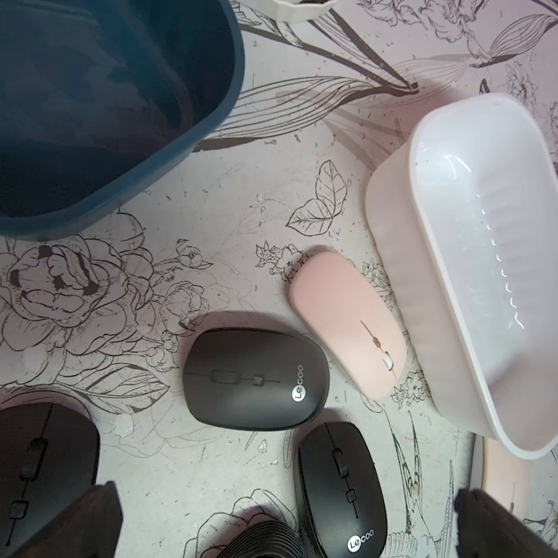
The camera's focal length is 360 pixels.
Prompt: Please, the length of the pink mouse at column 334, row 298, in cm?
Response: 11

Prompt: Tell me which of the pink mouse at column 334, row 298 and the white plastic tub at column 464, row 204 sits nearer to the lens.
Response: pink mouse

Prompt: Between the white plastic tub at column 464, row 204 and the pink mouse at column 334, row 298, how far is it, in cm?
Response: 18

